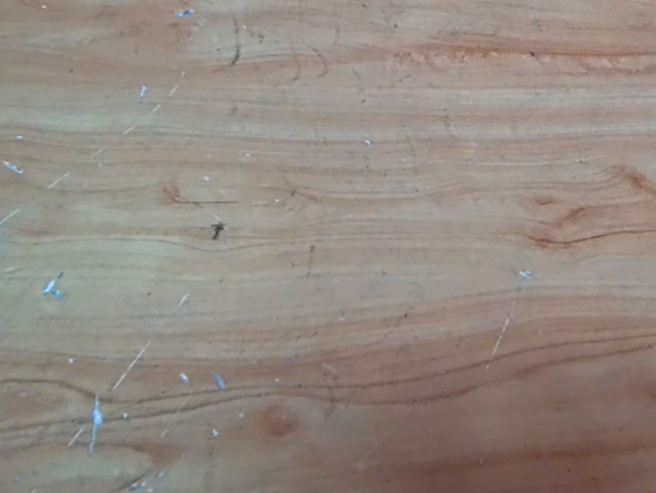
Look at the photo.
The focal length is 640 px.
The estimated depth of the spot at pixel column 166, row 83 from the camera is 26 centimeters.
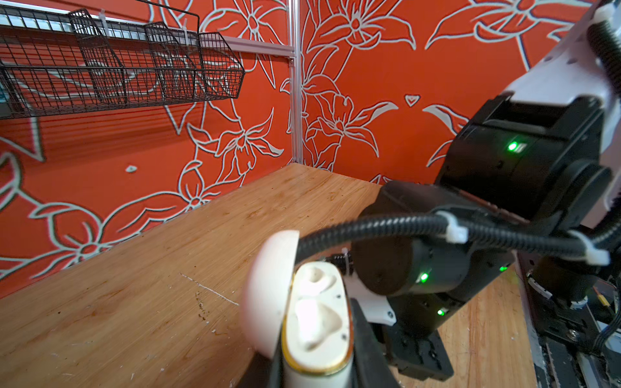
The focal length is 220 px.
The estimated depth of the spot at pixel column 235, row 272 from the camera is 41 centimeters.
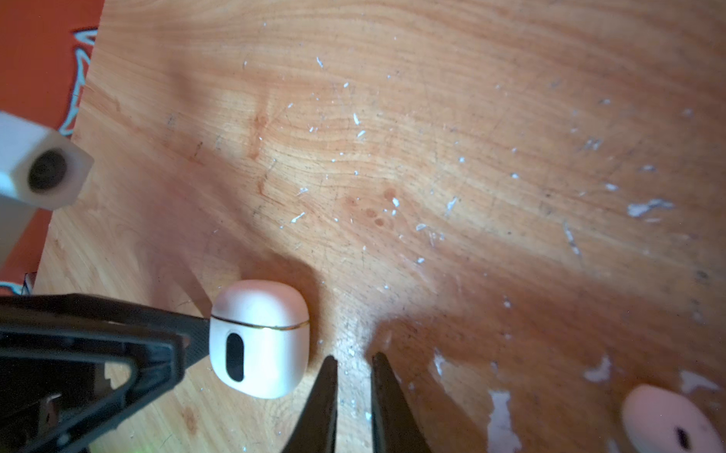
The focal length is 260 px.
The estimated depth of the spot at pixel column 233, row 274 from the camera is 15 centimeters.
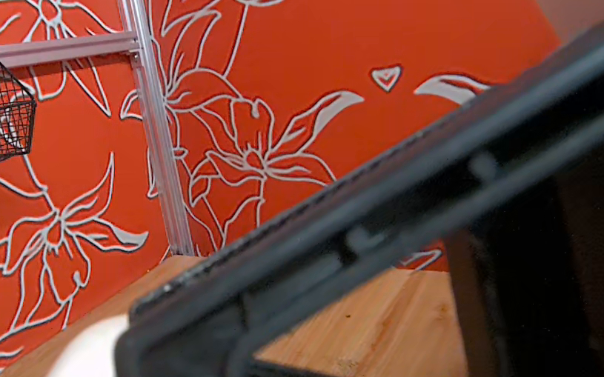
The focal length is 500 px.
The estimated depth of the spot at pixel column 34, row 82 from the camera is 71 centimeters.
